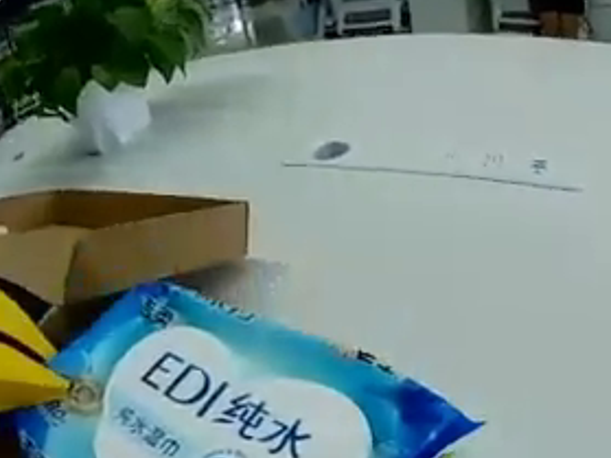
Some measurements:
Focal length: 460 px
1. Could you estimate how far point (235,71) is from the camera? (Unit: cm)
98.7 cm
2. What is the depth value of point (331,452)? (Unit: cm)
13.2 cm
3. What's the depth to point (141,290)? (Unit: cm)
20.9 cm
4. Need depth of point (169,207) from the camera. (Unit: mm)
376 mm
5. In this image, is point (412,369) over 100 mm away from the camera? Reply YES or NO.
YES
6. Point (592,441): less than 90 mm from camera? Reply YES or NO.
NO
